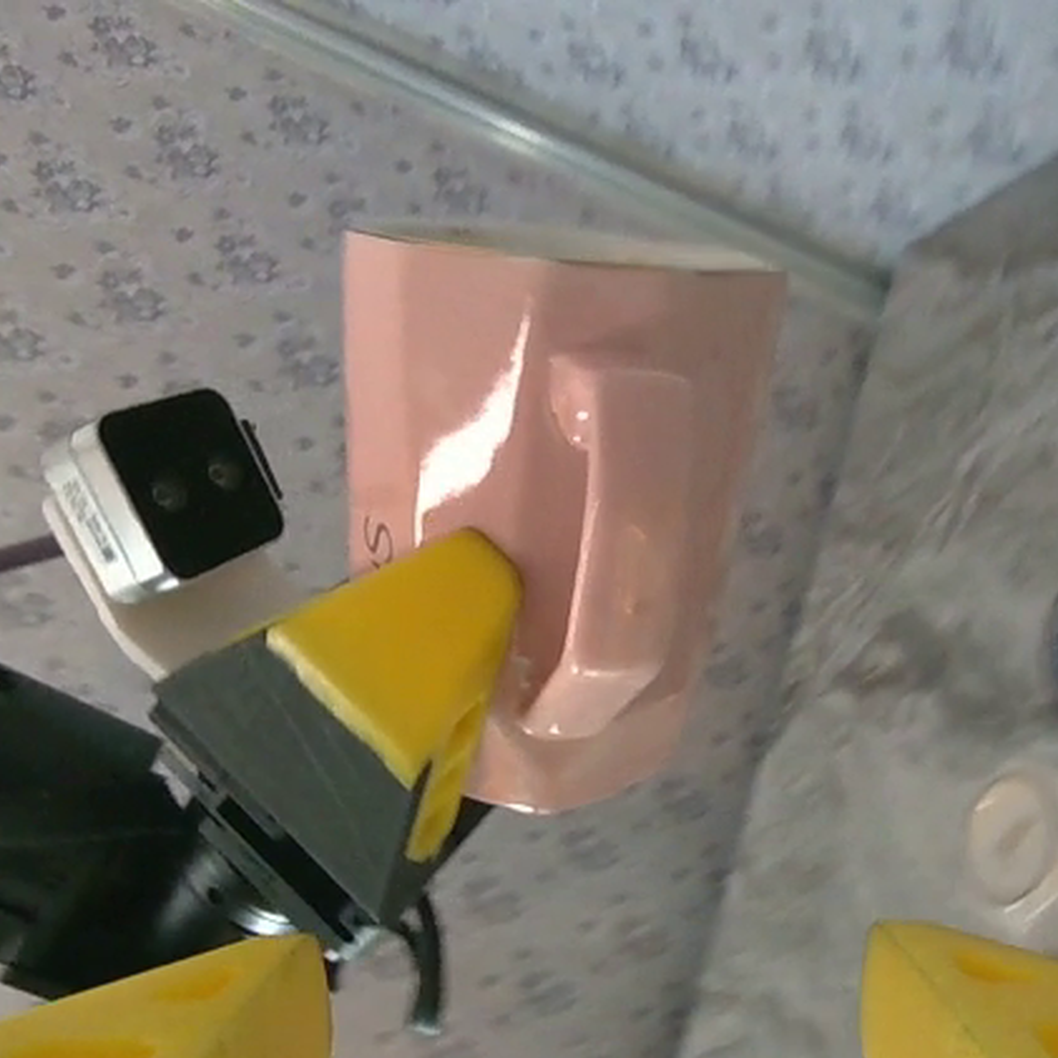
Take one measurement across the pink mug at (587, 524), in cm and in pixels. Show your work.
Actual size ≈ 7.1 cm
Endpoints: (349, 495), (728, 542)
Size in the image = √((728 - 349)² + (542 - 495)²) = 382 px
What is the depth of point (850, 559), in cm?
73.4
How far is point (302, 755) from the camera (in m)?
0.169
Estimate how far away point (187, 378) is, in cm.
71.1
